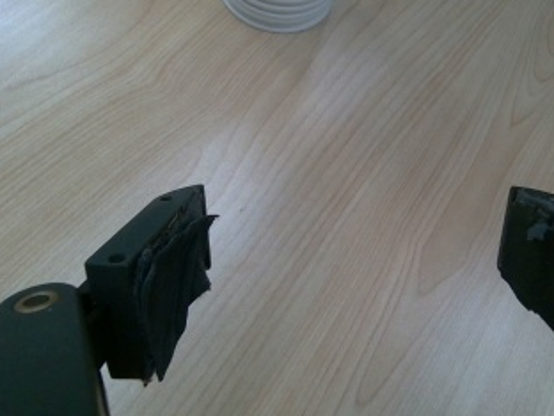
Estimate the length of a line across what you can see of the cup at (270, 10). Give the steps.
Physical size ~ 6.0 cm
Opposite edges: (231, 10), (329, 10)
Apparent size = 329 - 231 = 98 px
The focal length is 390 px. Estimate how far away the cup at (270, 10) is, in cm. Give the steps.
Distance = focal length * physical size / apparent size = 390 * 6.0 / 98 = 23.9 cm
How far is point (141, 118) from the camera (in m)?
0.198
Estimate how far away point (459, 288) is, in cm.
19.4
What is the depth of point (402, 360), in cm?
17.6
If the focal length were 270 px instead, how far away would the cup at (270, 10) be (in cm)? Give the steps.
Distance = focal length * physical size / apparent size = 270 * 6.0 / 98 = 16.5 cm
